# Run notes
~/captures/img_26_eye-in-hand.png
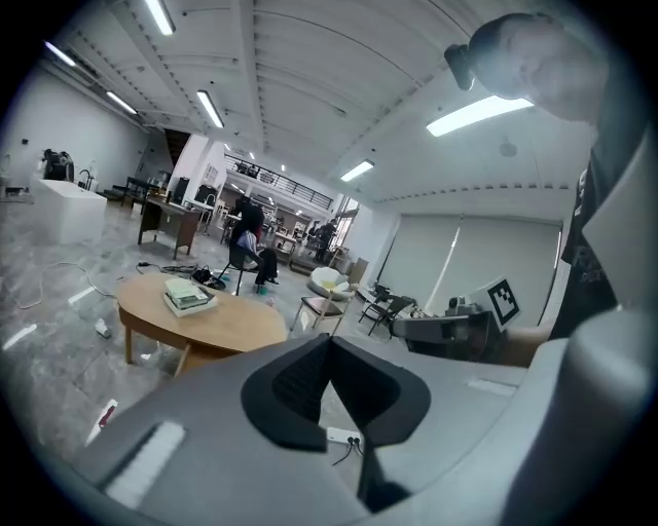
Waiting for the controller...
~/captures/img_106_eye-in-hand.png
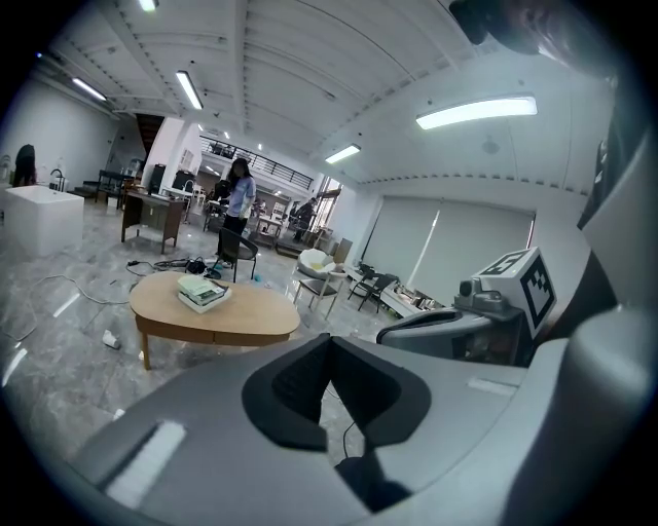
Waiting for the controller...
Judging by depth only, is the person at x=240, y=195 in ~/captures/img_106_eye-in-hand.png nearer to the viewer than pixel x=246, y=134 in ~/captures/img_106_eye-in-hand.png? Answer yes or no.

Yes.

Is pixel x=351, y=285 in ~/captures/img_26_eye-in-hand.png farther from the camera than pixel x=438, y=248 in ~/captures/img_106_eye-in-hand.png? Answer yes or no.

Yes.

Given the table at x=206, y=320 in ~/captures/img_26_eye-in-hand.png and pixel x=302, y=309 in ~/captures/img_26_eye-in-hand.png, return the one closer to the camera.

The table at x=206, y=320 in ~/captures/img_26_eye-in-hand.png.

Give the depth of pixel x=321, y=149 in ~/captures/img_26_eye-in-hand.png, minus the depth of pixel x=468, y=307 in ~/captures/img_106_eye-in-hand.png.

2.90 m.

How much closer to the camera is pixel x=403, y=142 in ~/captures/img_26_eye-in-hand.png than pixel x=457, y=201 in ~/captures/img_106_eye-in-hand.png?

0.60 m.

